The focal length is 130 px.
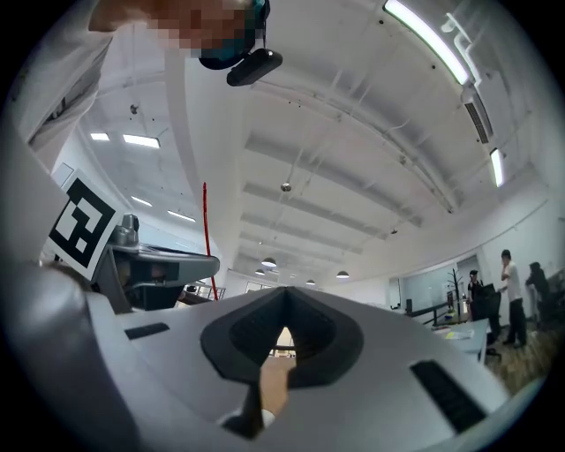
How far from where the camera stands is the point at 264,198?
148.06 inches

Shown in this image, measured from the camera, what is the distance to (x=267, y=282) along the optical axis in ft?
22.959

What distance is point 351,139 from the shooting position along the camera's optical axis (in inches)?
79.79

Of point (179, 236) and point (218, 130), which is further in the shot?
point (179, 236)

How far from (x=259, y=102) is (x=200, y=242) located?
19.338 ft

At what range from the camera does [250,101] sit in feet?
5.666

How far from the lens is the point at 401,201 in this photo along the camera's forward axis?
2.950m

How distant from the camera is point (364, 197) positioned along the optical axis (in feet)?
9.572

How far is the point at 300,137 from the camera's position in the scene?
2225mm

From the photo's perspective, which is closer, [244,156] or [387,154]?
[387,154]

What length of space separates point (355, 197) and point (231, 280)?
6843 millimetres

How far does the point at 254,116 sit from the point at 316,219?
11.205 feet

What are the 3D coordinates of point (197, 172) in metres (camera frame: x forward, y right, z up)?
(1.343, -1.028, 0.592)

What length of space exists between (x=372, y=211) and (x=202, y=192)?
4.248m

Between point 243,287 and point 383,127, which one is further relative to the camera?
point 243,287

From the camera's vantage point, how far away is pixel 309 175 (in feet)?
9.769

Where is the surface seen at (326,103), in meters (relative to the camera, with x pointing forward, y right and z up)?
(1.431, 0.566, 1.649)

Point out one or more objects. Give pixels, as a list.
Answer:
- stick (206,238)
